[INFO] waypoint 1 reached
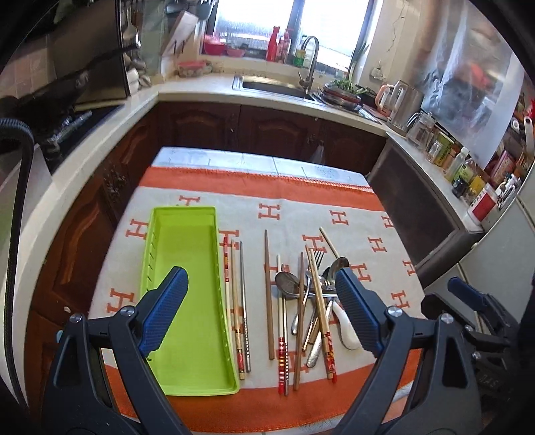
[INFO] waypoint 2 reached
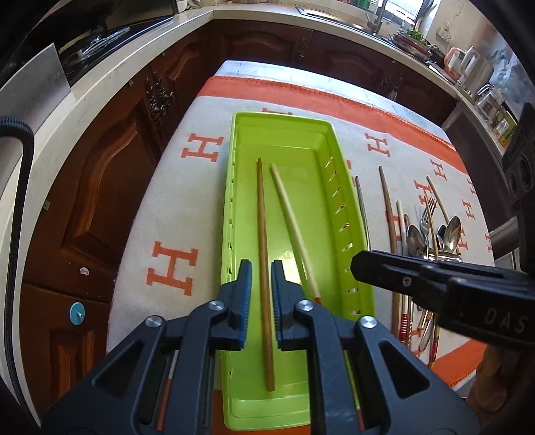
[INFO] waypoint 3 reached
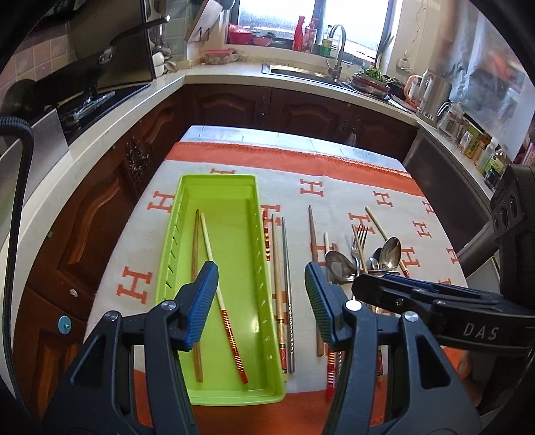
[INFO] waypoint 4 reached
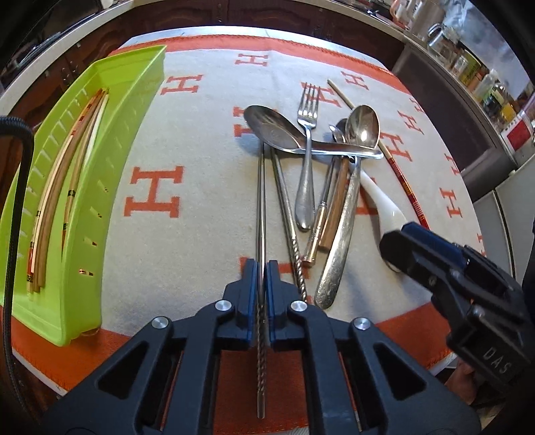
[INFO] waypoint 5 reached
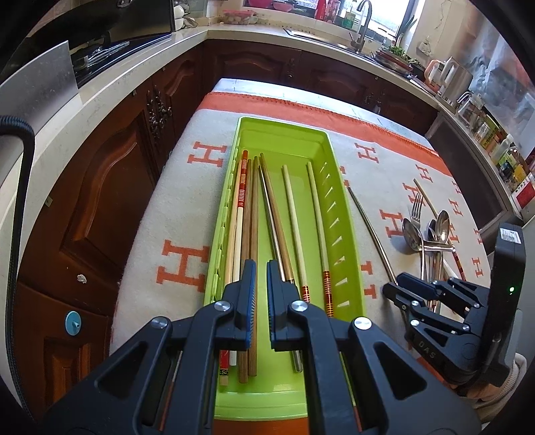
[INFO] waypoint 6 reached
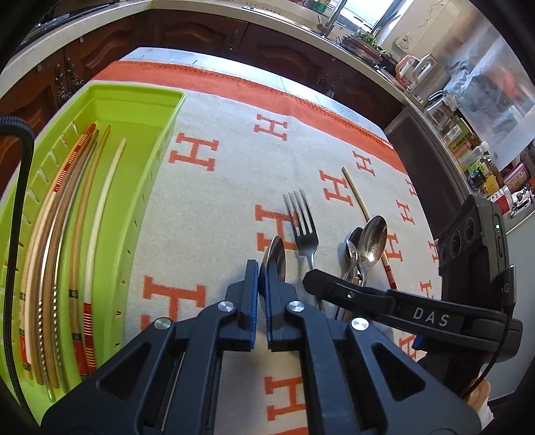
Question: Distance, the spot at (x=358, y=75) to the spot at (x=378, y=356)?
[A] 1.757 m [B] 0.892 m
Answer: [B] 0.892 m

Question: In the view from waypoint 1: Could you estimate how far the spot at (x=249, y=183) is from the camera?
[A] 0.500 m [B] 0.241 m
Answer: [A] 0.500 m

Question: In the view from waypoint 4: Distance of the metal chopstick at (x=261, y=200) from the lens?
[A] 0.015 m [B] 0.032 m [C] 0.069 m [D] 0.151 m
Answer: [D] 0.151 m

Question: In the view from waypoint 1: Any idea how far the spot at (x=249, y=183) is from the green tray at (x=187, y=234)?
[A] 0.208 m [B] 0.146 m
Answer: [A] 0.208 m

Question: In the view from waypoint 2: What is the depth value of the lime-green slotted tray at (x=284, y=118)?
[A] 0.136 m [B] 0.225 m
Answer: [B] 0.225 m

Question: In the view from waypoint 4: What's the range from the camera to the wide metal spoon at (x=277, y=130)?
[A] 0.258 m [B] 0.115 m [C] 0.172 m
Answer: [C] 0.172 m

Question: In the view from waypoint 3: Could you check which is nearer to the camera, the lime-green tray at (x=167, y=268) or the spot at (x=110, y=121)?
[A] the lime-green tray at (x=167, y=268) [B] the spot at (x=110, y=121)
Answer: [A] the lime-green tray at (x=167, y=268)

